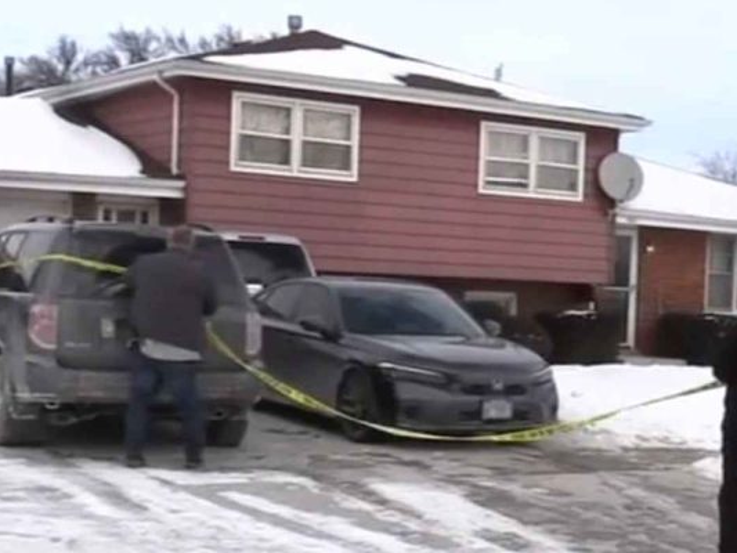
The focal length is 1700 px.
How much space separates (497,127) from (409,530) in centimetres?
1656

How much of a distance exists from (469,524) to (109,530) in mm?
2311

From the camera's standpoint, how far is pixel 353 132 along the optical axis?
2477 centimetres

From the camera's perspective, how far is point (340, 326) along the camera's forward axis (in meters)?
14.7

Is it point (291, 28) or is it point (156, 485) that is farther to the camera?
point (291, 28)

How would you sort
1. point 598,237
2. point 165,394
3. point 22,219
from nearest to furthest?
point 165,394
point 22,219
point 598,237

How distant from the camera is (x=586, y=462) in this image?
1377cm

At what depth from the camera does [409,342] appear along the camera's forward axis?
14.4 m

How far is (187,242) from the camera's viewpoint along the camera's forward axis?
1201 cm

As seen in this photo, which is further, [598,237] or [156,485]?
[598,237]

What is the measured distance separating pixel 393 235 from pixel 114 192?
4.41 meters

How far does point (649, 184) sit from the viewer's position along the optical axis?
32354 millimetres

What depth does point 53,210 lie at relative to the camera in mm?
23555

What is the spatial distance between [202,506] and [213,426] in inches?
113

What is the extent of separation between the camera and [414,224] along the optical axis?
25.4 metres

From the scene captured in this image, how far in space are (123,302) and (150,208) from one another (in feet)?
40.1

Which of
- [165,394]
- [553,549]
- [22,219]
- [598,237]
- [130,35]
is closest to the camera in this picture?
[553,549]

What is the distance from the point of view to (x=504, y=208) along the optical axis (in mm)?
26415

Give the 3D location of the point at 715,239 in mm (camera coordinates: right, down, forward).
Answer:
(6269, -662, 30913)

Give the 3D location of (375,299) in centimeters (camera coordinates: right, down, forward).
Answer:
(6, 20, 1528)

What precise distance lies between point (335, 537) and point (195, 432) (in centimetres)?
237

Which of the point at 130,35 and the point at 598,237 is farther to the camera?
the point at 130,35

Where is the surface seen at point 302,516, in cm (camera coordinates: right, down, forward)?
(-41, 147, 1038)
